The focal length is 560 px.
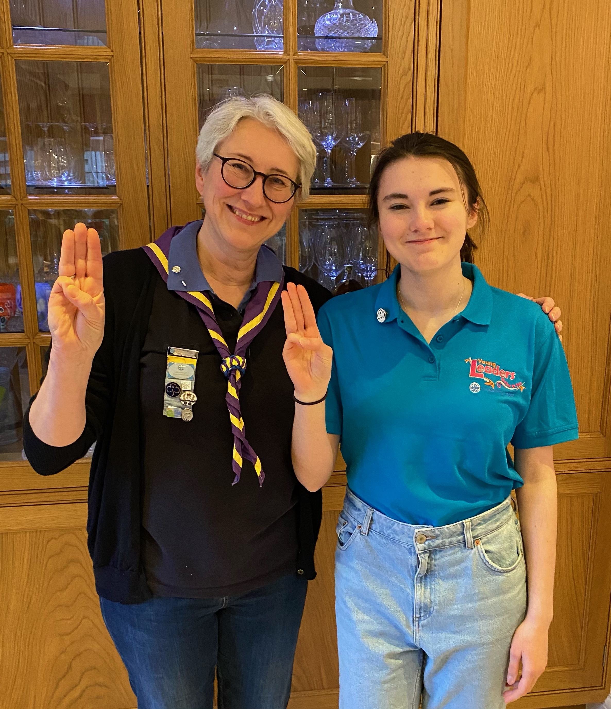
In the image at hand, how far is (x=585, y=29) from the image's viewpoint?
5.01 ft

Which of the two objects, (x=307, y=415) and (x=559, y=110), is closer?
(x=307, y=415)

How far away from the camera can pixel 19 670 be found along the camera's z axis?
159 centimetres

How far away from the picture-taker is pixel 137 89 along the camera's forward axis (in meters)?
1.45

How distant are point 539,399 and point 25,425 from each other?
1.00m

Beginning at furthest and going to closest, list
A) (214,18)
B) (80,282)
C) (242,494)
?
1. (214,18)
2. (242,494)
3. (80,282)

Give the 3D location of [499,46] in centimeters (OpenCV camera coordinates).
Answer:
(52, -82, 151)

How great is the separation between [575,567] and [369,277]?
111 cm

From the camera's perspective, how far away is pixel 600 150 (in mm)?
1584

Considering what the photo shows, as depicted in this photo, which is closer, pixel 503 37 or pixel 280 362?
pixel 280 362

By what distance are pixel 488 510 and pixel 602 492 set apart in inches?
33.3

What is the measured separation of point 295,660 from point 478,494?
97 centimetres

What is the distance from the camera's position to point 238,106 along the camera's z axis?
116 centimetres

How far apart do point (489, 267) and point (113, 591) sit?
1258 mm

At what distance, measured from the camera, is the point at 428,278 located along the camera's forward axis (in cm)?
112

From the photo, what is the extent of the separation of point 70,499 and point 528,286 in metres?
1.42

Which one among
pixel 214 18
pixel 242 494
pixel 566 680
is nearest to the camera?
pixel 242 494

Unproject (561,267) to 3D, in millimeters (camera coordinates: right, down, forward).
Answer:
(741, -251, 1637)

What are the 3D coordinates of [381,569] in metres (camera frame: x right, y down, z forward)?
(0.15, 0.42, 1.09)

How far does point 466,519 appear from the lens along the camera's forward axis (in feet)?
3.53

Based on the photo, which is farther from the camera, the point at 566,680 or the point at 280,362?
the point at 566,680

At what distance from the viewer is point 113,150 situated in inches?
58.7

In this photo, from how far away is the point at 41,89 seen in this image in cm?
150
